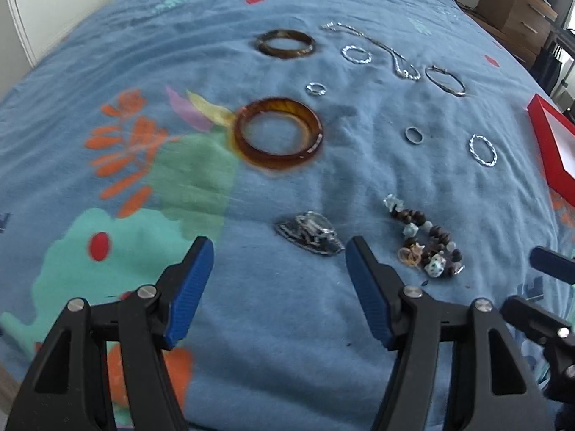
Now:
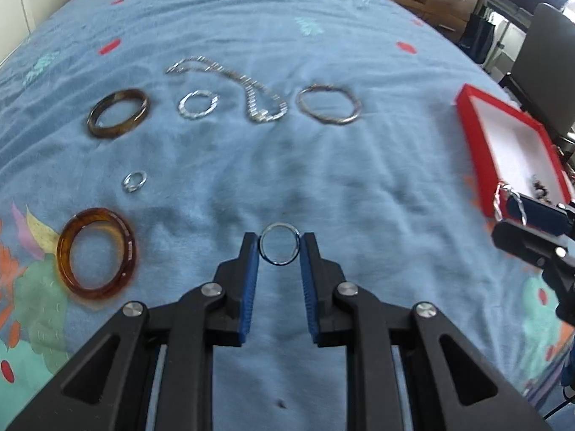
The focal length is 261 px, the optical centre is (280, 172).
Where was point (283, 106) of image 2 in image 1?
[418, 73]
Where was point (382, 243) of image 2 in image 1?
[490, 171]
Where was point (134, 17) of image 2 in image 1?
out of view
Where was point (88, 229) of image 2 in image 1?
[267, 114]
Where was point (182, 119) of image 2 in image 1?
[347, 61]
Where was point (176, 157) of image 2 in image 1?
[350, 82]
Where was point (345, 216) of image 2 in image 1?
[468, 148]
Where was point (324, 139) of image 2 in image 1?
[449, 99]
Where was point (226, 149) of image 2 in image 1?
[386, 87]
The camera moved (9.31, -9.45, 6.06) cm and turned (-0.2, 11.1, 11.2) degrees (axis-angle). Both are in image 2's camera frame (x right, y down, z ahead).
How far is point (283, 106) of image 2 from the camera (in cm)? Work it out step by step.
Same point in image 1: (418, 73)
Lens distortion: too large to triangulate
Depth by eye ≈ 26.2 cm
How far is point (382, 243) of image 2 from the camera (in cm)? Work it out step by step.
Same point in image 1: (490, 171)
Lens distortion: too large to triangulate
Depth by eye ≈ 18.3 cm
